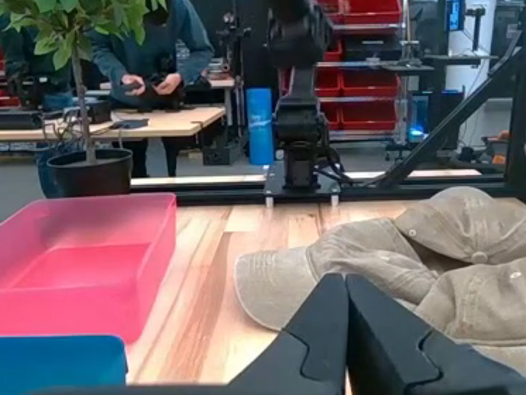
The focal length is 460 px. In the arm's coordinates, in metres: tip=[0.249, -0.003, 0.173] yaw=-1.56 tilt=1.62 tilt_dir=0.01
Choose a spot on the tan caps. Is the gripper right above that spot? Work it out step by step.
Tan caps: at (485, 278)
Going straight down, the gripper lands: below the picture
Gap right in the picture ≈ 0.149 m
Gap up in the picture ≈ 0.275 m
Picture right, in the arm's axes = (cos(yaw), sin(yaw)) = (cos(-1.56), sin(-1.56)) = (0.011, -1.000)
Picture up, in the arm's axes = (-sin(yaw), cos(yaw)) = (1.000, 0.011)
Move = gap right × picture right + gap up × picture up = 0.149 × (0.011, -1.000) + 0.275 × (1.000, 0.011) = (0.277, -0.146) m
Target = tip + move = (0.249, -0.003) + (0.277, -0.146) = (0.526, -0.149) m
Distance to move = √(0.277² + (-0.146)²) = 0.313 m
Lined up (within 0.02 m)? 0.313 ≥ 0.02, so no
